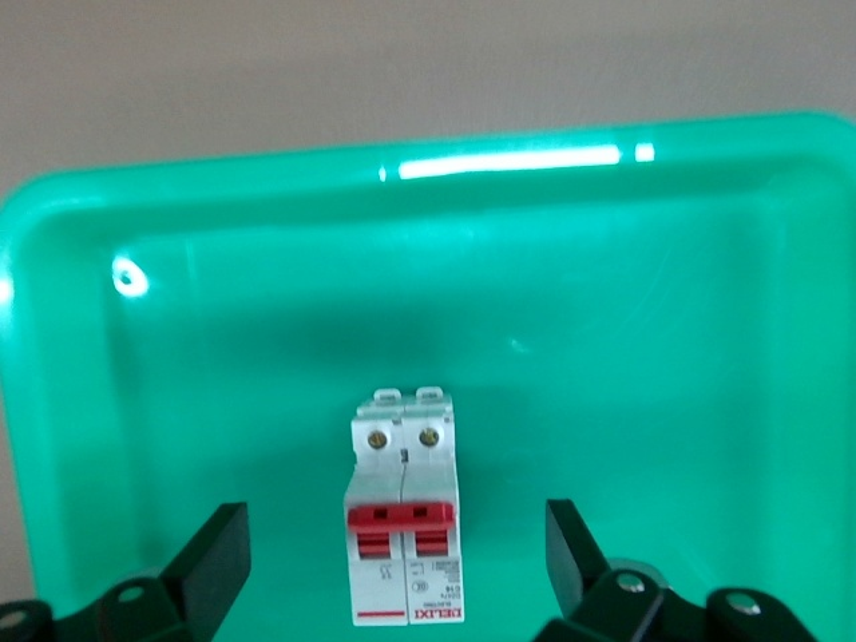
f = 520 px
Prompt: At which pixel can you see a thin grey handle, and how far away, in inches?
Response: This image doesn't seem to have a thin grey handle in it.

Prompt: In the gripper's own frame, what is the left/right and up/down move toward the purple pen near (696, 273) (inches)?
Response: I can't spot any purple pen.

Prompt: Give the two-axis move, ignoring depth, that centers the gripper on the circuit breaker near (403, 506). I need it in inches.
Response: 0.1 inches to the right and 0.2 inches up.

